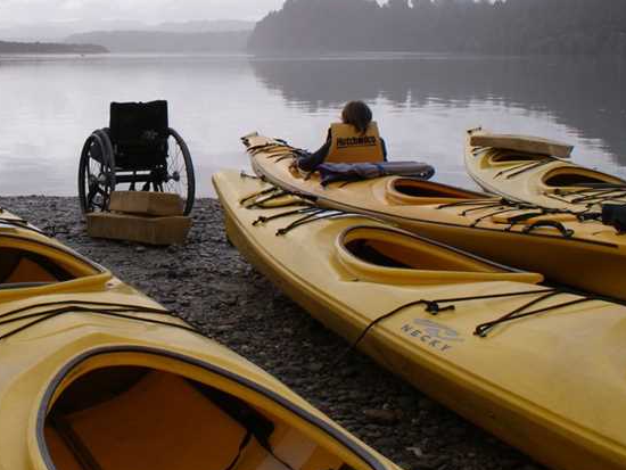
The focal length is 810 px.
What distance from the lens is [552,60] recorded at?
65011 mm

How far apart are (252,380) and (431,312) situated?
4.08 feet

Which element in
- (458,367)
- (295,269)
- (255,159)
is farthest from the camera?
(255,159)

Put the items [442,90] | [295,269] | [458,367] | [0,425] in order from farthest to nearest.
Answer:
[442,90], [295,269], [458,367], [0,425]

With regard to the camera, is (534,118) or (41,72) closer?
(534,118)

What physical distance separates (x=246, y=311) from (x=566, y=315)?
205 centimetres

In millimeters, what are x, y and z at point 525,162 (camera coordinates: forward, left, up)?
(7613, -1960, 677)

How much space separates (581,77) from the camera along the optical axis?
40567 millimetres

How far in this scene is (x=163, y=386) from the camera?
2.91 metres

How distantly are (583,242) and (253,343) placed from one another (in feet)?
6.16

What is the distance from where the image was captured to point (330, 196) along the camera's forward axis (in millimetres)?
6209

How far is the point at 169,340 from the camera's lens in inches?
110

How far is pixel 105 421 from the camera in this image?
2857 millimetres

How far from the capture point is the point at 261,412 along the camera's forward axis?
251cm

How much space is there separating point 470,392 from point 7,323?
1722 millimetres

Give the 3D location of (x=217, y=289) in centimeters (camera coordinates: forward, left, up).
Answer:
(518, 60, -35)

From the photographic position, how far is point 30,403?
92.2 inches

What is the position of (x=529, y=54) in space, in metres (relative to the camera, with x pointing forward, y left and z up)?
(79.52, -21.05, 17.61)

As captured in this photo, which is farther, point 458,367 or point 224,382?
point 458,367

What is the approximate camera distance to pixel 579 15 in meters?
76.4

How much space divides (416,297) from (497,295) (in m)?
0.35

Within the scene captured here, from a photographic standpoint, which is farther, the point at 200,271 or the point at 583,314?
the point at 200,271

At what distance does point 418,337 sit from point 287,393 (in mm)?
1065
